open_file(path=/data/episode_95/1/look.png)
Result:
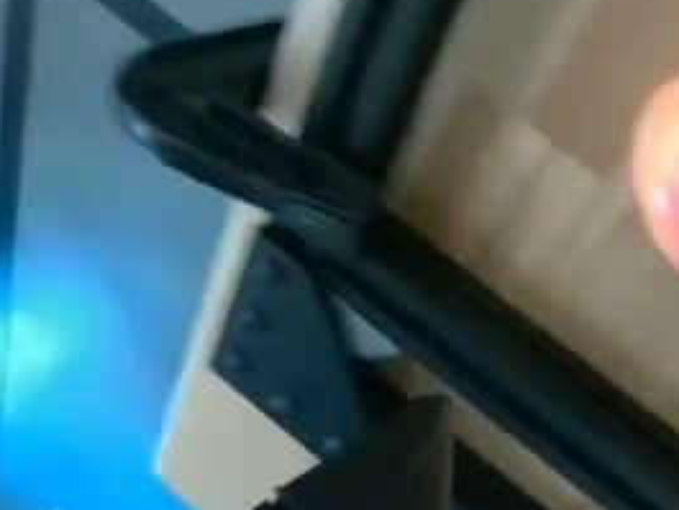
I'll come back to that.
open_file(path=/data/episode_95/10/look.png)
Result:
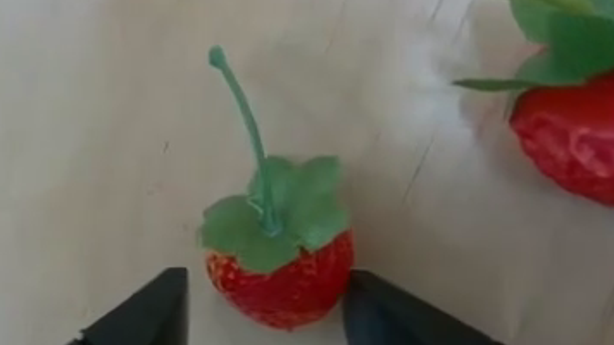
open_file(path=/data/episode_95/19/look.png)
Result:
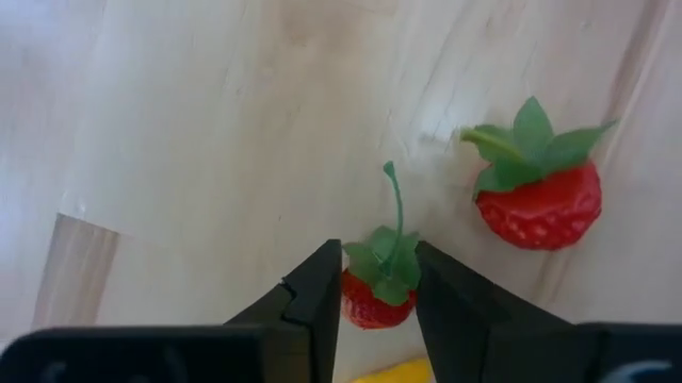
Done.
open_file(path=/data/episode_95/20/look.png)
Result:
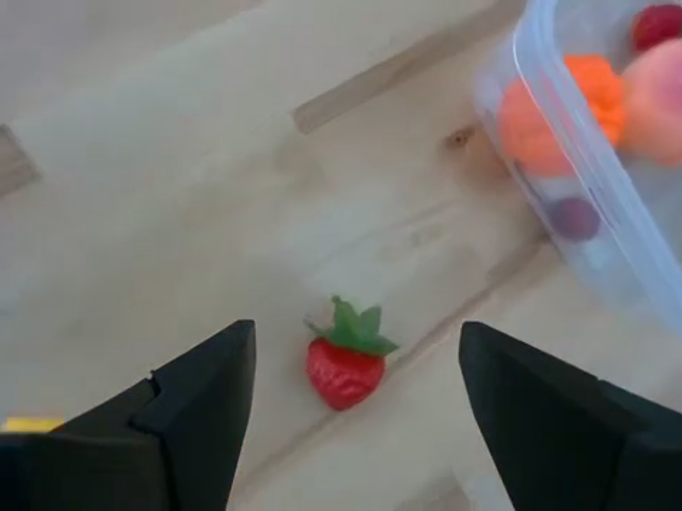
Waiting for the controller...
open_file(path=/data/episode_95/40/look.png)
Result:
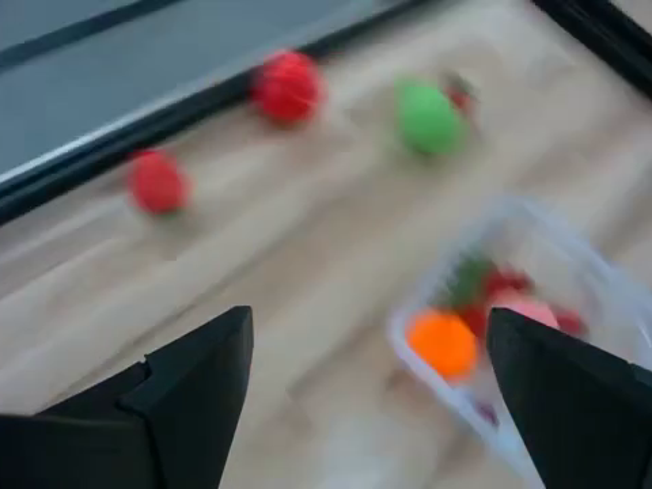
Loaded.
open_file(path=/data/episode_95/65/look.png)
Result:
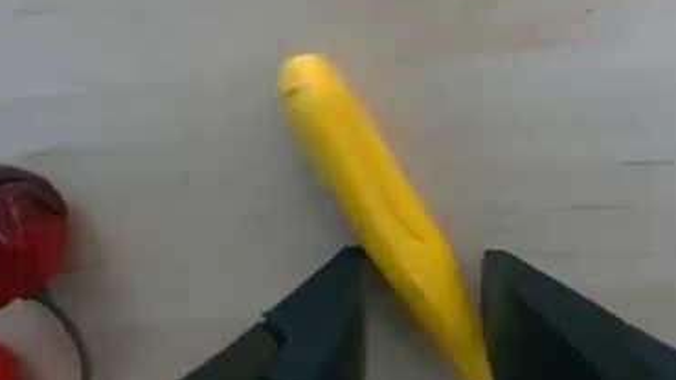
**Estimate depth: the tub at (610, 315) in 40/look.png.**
I'd estimate 39.2 centimeters.

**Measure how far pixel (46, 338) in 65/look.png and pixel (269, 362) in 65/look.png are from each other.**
Close to 7.1 centimeters.

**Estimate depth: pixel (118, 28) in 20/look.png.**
17.1 centimeters or so.

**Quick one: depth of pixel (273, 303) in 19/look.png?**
Maybe 6.5 centimeters.

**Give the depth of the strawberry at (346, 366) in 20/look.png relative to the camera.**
Its depth is about 17.5 centimeters.

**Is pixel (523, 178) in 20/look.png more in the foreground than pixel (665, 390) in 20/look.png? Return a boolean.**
True

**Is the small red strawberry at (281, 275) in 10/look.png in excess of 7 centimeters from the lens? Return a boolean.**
True

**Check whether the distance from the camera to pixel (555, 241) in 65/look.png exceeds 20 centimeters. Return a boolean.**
False

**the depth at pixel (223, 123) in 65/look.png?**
Close to 10.7 centimeters.

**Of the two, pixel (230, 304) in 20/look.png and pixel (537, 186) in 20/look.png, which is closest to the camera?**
Pixel (230, 304) in 20/look.png is closer.

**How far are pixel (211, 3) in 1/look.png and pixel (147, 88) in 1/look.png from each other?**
Roughly 126.6 centimeters in a straight line.

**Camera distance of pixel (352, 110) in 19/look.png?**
It's roughly 11.1 centimeters from the lens.

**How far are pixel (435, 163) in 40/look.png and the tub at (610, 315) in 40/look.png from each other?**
I get 21.2 centimeters.

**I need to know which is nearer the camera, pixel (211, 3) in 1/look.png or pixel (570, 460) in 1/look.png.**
That's pixel (570, 460) in 1/look.png.

